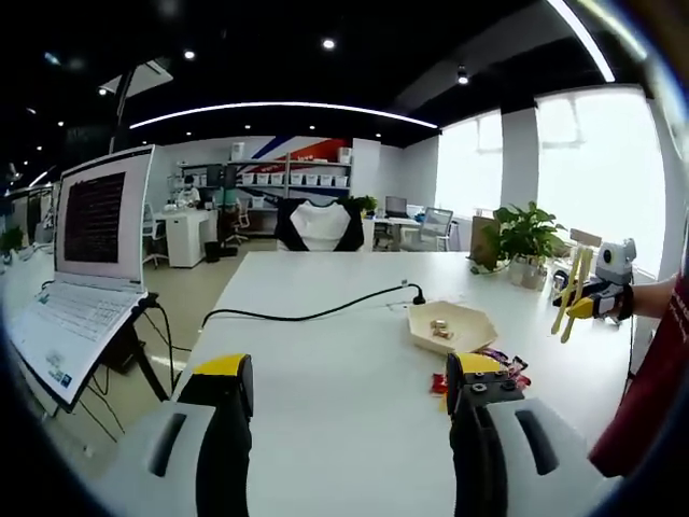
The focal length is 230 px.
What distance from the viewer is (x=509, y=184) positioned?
229.0 centimetres

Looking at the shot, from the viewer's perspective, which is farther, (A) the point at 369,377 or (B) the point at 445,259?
(B) the point at 445,259

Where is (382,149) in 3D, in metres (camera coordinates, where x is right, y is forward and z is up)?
(0.751, 4.964, 2.550)

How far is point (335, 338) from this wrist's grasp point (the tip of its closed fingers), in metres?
0.320

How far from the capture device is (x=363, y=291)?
2.179 ft

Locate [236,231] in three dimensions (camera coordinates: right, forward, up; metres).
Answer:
(-2.418, 4.317, 0.523)

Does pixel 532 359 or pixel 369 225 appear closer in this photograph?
pixel 532 359

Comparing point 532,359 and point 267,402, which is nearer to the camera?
point 267,402

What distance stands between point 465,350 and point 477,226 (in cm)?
92.7

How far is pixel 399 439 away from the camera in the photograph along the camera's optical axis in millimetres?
204

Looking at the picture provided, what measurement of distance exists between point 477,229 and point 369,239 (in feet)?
6.337

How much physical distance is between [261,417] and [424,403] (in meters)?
0.227

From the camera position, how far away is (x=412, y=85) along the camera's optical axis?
2433mm

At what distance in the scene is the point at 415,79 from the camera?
2.250 metres

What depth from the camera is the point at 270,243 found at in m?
4.200

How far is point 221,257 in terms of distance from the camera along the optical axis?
3.208 m

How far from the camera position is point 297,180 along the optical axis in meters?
4.600

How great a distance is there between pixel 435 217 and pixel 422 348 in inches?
106.28

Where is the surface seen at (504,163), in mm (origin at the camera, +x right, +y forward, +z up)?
(2038, 2327, 1234)

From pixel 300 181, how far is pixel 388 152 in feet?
7.196

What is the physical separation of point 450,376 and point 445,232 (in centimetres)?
281.3

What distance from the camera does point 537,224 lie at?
759mm

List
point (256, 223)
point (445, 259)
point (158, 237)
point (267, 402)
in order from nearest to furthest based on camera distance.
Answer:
1. point (267, 402)
2. point (445, 259)
3. point (158, 237)
4. point (256, 223)

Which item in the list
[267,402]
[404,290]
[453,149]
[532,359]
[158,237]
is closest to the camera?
[267,402]

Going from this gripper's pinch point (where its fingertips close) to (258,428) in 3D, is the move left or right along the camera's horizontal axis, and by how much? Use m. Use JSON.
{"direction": "left", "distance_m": 0.112}

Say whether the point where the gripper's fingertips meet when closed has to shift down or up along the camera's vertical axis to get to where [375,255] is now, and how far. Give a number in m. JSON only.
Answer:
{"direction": "up", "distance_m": 0.051}

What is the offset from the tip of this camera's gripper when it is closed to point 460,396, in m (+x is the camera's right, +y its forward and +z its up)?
(0.046, -0.055, -0.005)
